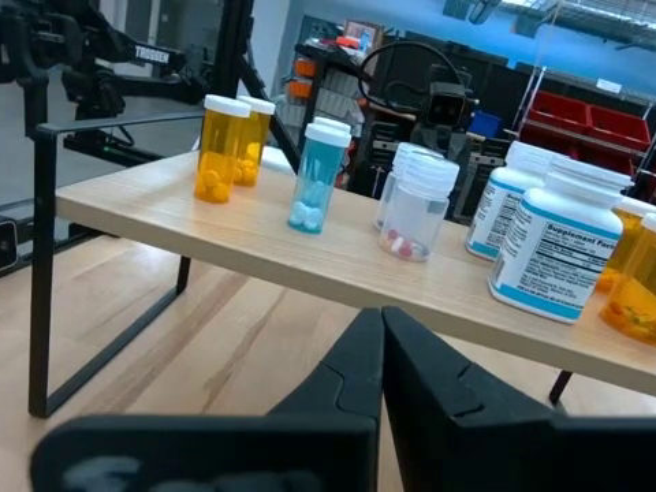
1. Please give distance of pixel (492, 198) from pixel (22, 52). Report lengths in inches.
20.6
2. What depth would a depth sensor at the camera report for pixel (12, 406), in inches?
10.6
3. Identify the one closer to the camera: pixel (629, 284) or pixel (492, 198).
pixel (629, 284)
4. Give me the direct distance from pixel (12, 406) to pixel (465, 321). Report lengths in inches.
10.7
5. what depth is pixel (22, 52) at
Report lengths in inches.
19.4
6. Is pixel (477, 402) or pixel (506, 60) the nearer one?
pixel (477, 402)
